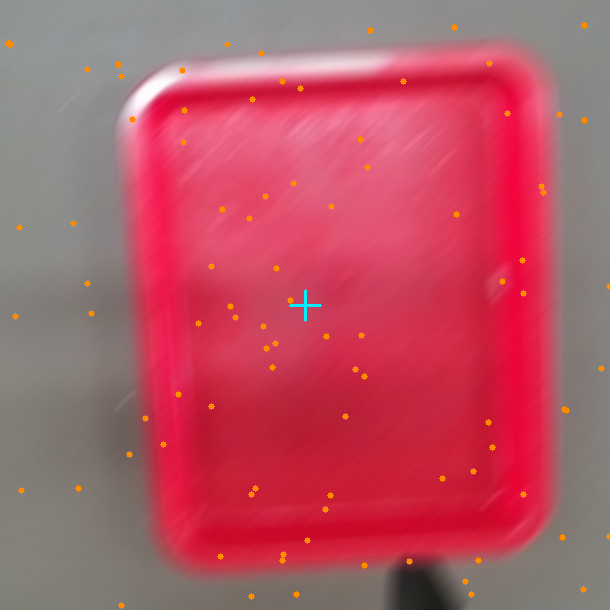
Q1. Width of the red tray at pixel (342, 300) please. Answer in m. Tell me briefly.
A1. It measures about 0.266 m.

